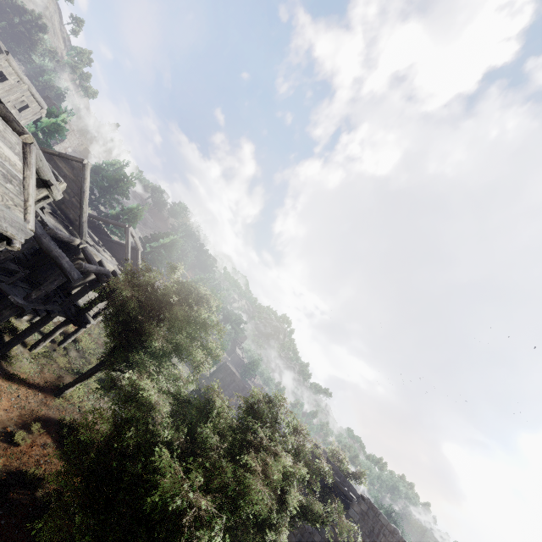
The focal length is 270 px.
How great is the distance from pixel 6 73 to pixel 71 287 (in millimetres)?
16558

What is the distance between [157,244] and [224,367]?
2532cm

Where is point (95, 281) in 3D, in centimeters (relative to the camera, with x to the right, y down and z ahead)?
(-1010, 61, 1558)

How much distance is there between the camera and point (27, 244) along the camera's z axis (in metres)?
13.1

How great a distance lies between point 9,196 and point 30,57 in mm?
98960

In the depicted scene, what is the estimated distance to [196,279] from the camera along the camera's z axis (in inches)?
1646

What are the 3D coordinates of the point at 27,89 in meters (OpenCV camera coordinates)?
(-19.02, -14.19, 21.17)

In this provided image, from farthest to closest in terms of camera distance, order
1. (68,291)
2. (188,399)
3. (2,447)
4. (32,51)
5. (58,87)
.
(58,87) > (32,51) > (68,291) > (2,447) > (188,399)

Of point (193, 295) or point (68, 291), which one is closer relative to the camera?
point (193, 295)

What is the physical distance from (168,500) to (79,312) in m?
15.3

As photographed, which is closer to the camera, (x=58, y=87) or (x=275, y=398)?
(x=275, y=398)

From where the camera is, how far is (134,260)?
97.7 feet

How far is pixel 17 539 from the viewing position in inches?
344

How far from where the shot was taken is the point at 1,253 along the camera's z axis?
41.4 ft

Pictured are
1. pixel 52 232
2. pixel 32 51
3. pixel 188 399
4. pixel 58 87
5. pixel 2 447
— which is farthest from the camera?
pixel 58 87

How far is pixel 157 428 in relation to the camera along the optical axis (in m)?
7.51

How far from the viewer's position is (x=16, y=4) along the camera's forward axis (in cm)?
5231

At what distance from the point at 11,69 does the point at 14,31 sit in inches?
2271

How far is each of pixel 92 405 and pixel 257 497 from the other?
13.8 metres

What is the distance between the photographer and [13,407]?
12.2m

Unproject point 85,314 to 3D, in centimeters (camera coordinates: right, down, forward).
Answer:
(-1231, 289, 1795)

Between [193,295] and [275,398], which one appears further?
[193,295]

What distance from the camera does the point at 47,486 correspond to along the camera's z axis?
10648 millimetres
